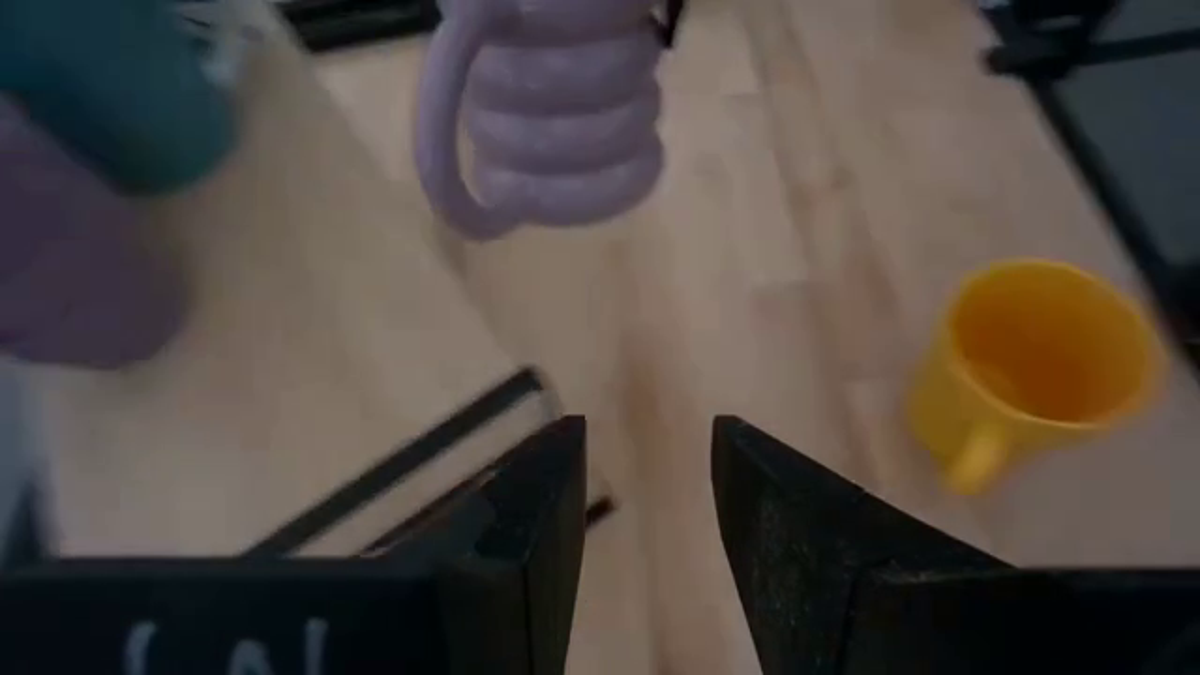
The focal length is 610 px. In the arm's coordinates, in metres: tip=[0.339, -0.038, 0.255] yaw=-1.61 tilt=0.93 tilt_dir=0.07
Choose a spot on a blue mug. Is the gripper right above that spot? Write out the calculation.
Blue mug: pixel (109, 77)
Where the gripper would land: (692, 634)
Gap right in the picture ≈ -0.242 m
Gap up in the picture ≈ 0.207 m
Picture right, in the arm's axes = (cos(yaw), sin(yaw)) = (cos(-1.61), sin(-1.61)) = (-0.039, -0.999)
Picture up, in the arm's axes = (-sin(yaw), cos(yaw)) = (0.999, -0.039)
Move = gap right × picture right + gap up × picture up = -0.242 × (-0.039, -0.999) + 0.207 × (0.999, -0.039) = (0.216, 0.234) m
Target = tip + move = (0.339, -0.038) + (0.216, 0.234) = (0.555, 0.196) m
Distance to move = √(0.216² + 0.234²) = 0.318 m
Lined up (within 0.02 m)? 0.318 ≥ 0.02, so no
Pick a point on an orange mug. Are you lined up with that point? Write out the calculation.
Orange mug: pixel (1043, 359)
Where the gripper would land: (692, 634)
Gap right in the picture ≈ 0.200 m
Gap up in the picture ≈ 0.126 m
Picture right, in the arm's axes = (cos(yaw), sin(yaw)) = (cos(-1.61), sin(-1.61)) = (-0.039, -0.999)
Picture up, in the arm's axes = (-sin(yaw), cos(yaw)) = (0.999, -0.039)
Move = gap right × picture right + gap up × picture up = 0.200 × (-0.039, -0.999) + 0.126 × (0.999, -0.039) = (0.118, -0.205) m
Target = tip + move = (0.339, -0.038) + (0.118, -0.205) = (0.457, -0.243) m
Distance to move = √(0.118² + (-0.205)²) = 0.237 m
Lined up (within 0.02 m)? 0.237 ≥ 0.02, so no
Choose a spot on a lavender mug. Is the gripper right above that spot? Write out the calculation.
Lavender mug: pixel (548, 62)
Where the gripper would land: (692, 634)
Gap right in the picture ≈ -0.034 m
Gap up in the picture ≈ 0.161 m
Picture right, in the arm's axes = (cos(yaw), sin(yaw)) = (cos(-1.61), sin(-1.61)) = (-0.039, -0.999)
Picture up, in the arm's axes = (-sin(yaw), cos(yaw)) = (0.999, -0.039)
Move = gap right × picture right + gap up × picture up = -0.034 × (-0.039, -0.999) + 0.161 × (0.999, -0.039) = (0.162, 0.028) m
Target = tip + move = (0.339, -0.038) + (0.162, 0.028) = (0.501, -0.010) m
Distance to move = √(0.162² + 0.028²) = 0.164 m
Lined up (within 0.02 m)? 0.164 ≥ 0.02, so no
